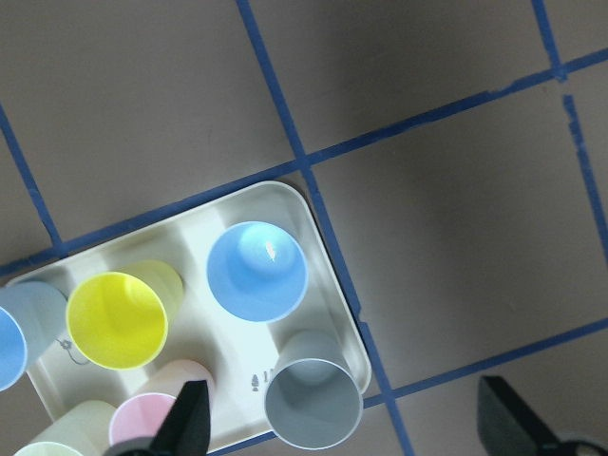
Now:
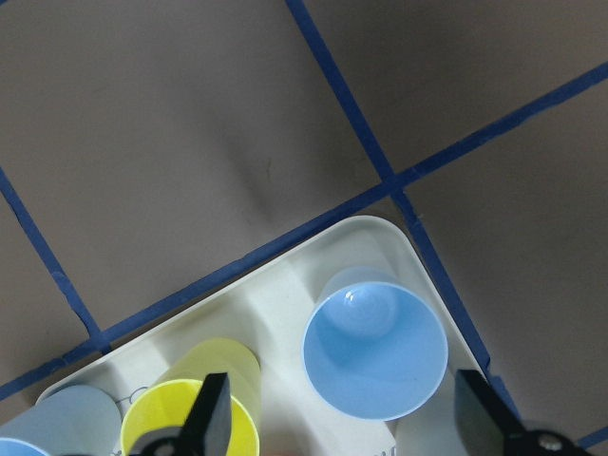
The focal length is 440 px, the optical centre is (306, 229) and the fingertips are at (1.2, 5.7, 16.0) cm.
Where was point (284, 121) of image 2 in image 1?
[226, 100]
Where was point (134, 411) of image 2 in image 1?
[77, 295]
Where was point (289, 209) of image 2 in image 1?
[222, 168]
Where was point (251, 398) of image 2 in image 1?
[170, 305]
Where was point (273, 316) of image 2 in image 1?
[198, 249]
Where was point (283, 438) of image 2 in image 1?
[195, 347]
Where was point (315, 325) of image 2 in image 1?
[225, 255]
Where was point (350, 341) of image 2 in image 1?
[251, 272]
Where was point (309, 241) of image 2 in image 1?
[231, 195]
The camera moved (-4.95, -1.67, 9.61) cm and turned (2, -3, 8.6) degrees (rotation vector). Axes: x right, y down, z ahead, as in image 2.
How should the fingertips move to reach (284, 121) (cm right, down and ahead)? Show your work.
Match in image 1: (226, 100)
Lens distortion: small
With the camera's turn undone = (226, 100) rotated by (-2, 3, -8.6) degrees = (233, 129)
Parallax in x = 233 - 284 = -51 px
Pixels from centre = 233 - 306 = -73 px
Depth = (focal length * move right - pixels from centre * move ahead) / parallax = (440 * (-4.95) - (-73) * 9.61) / (-51) = (-2178 - (-701.53)) / (-51) = -1476.47 / (-51) = 29.0 cm
Right of the camera = (x - centre x) * depth / focal length = (284 - 306) * 29.0 / 440 = -1.4 cm
Down from the camera = (y - centre y) * depth / focal length = (121 - 229) * 29.0 / 440 = -7.1 cm
Offset = (right, down, depth) - fingertips = (-1.4, -7.1, 29.0) - (1.2, 5.7, 16.0) = (-2.6, -12.8, 13.0) cm
Is that point where the fingertips would close? no
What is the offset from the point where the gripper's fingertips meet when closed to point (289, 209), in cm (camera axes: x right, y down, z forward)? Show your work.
Match in image 1: (222, 168)
Lens distortion: small
With the camera's turn undone = (222, 168) rotated by (-2, 3, -8.6) degrees = (239, 195)
Parallax in x = 239 - 289 = -50 px
Pixels from centre = 239 - 306 = -67 px
Depth = (focal length * move right - pixels from centre * move ahead) / parallax = (440 * (-4.95) - (-67) * 9.61) / (-50) = (-2178 - (-643.87)) / (-50) = -1534.13 / (-50) = 30.7 cm
Right of the camera = (x - centre x) * depth / focal length = (289 - 306) * 30.7 / 440 = -1.2 cm
Down from the camera = (y - centre y) * depth / focal length = (209 - 229) * 30.7 / 440 = -1.4 cm
Offset = (right, down, depth) - fingertips = (-1.2, -1.4, 30.7) - (1.2, 5.7, 16.0) = (-2.4, -7.1, 14.7) cm
Is that point where the fingertips would close? no
